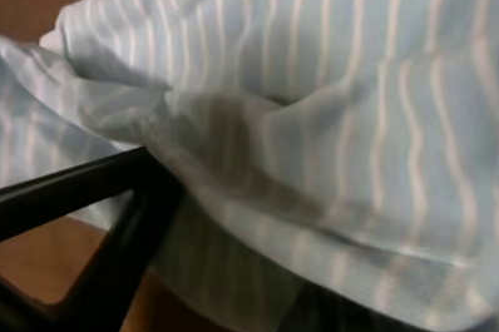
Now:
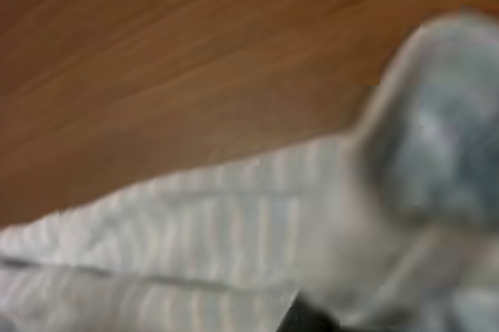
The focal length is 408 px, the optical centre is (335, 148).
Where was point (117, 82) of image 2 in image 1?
out of view
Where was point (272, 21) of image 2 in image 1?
out of view
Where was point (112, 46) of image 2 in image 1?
out of view
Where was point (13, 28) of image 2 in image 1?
out of view
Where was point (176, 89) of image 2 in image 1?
out of view
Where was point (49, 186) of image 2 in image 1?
out of view
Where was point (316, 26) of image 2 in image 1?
out of view
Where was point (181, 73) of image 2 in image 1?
out of view
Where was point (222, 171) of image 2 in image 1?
out of view
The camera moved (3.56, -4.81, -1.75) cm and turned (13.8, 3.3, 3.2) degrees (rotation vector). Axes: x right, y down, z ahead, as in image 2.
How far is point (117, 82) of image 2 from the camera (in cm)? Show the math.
Same point in image 1: out of view, so can't triangulate
Depth ≈ 16.8 cm
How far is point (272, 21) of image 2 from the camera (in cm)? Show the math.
Same point in image 1: out of view, so can't triangulate
Depth ≈ 13.0 cm
